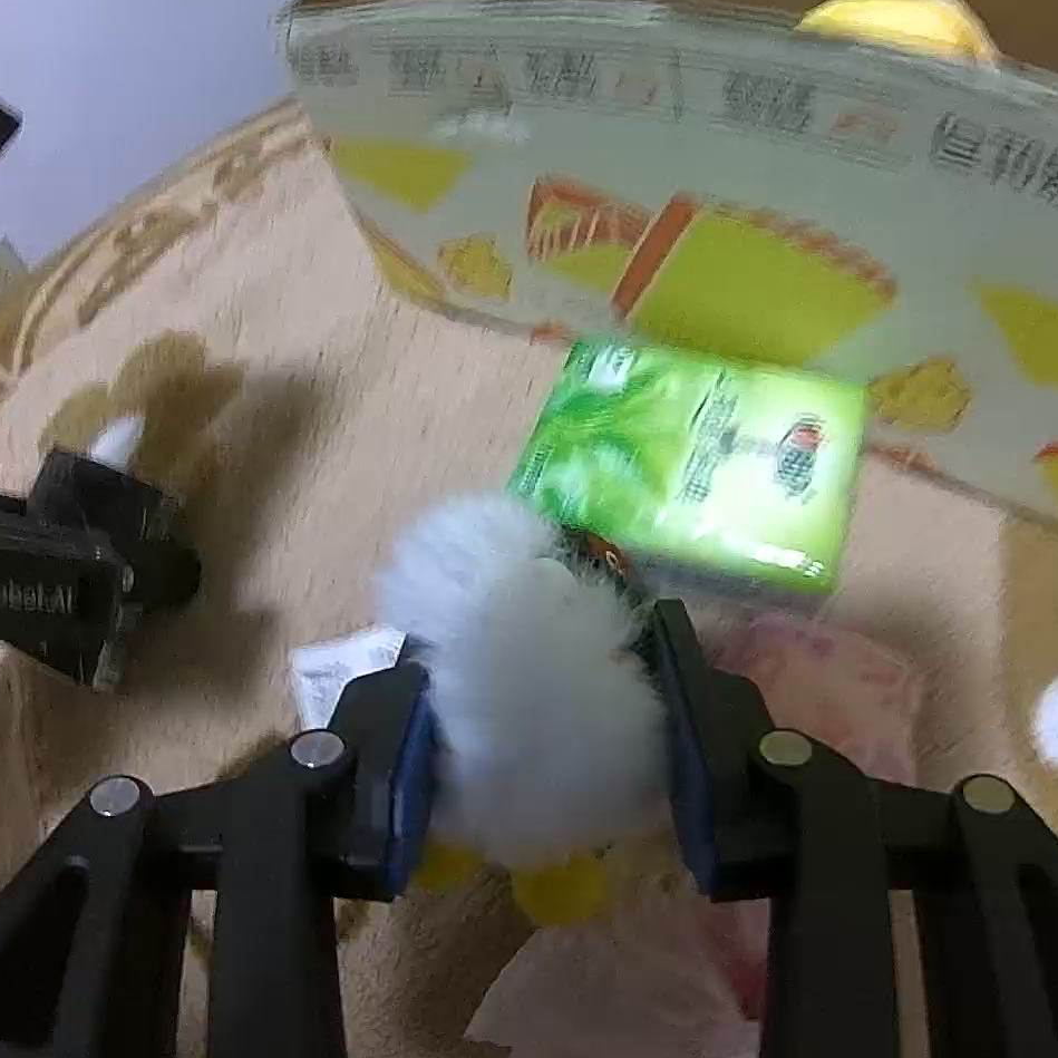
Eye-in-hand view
Prompt: Which side of the frame should the arm head for if it wants to touch the green tissue pack: left or right?
Response: Right

Prompt: Would the green tissue pack get closer to the centre if the camera's view shifted right?
Response: Yes

Prompt: Splitting the photo down the middle, which half would be safe to throw away if the part of the open cardboard box near (x=776, y=194) is needed, left or right?
Response: Left

